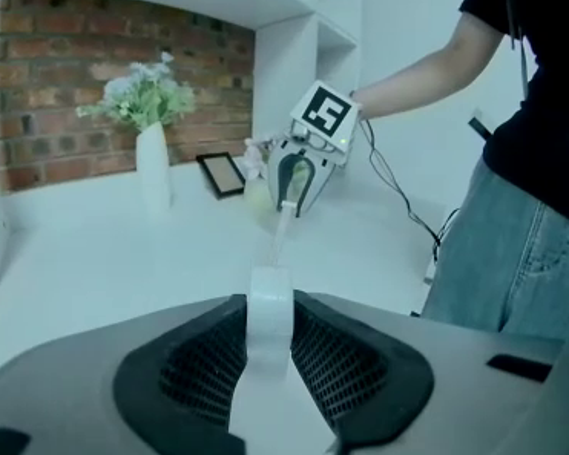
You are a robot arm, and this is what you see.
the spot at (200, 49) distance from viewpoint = 20 in
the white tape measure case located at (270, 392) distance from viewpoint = 8 in
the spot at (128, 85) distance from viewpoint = 13 in
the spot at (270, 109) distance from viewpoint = 25 in
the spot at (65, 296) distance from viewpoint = 9 in
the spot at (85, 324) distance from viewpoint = 8 in
